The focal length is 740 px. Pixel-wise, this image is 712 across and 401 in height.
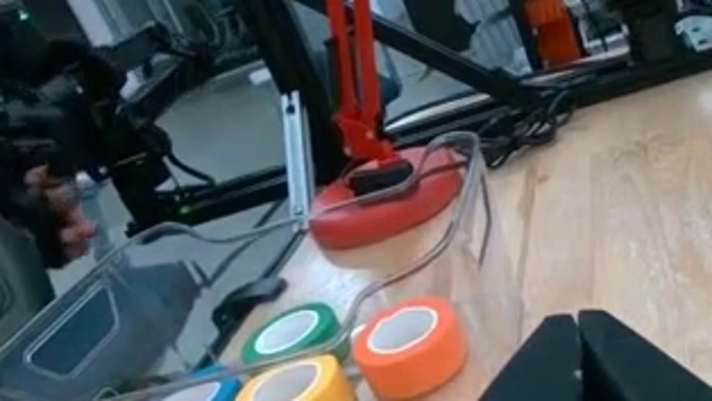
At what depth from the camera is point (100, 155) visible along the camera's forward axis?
0.88 m

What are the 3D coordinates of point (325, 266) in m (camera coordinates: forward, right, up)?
(0.623, -0.022, -0.055)

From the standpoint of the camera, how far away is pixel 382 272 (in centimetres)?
56.0

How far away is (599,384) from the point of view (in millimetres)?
79

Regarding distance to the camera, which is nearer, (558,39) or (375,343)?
(375,343)

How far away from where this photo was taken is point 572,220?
1.655ft

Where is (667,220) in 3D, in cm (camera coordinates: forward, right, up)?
(44.6, 20.1, -1.3)

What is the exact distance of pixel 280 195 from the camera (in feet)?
2.83

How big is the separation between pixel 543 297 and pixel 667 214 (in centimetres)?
10.6

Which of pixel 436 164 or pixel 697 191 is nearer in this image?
pixel 697 191

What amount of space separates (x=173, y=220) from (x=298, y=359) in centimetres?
50.9

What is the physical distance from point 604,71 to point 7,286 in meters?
1.59

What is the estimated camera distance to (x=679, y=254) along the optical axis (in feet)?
1.33

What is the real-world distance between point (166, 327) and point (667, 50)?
50.8 centimetres

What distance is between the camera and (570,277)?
439 millimetres

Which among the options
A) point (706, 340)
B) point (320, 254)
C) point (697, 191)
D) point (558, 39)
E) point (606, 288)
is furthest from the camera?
point (558, 39)

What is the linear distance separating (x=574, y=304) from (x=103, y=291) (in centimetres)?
33.2

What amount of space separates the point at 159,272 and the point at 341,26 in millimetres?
244

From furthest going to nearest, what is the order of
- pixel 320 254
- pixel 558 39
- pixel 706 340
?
1. pixel 558 39
2. pixel 320 254
3. pixel 706 340

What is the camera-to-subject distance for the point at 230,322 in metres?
0.61

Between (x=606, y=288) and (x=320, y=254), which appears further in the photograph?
(x=320, y=254)

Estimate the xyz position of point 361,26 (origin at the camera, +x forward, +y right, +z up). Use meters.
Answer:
(0.593, 0.007, 0.138)

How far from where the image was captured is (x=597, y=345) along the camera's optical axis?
0.09 meters
